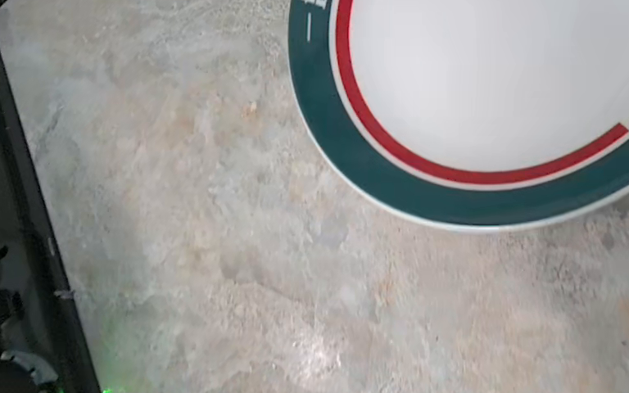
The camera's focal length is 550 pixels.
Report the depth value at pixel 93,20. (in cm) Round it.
38 centimetres

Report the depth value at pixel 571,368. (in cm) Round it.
20 centimetres

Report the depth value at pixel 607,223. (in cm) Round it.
20 centimetres

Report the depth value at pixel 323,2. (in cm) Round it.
28 centimetres

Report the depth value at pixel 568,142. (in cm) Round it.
22 centimetres

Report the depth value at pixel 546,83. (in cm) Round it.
23 centimetres

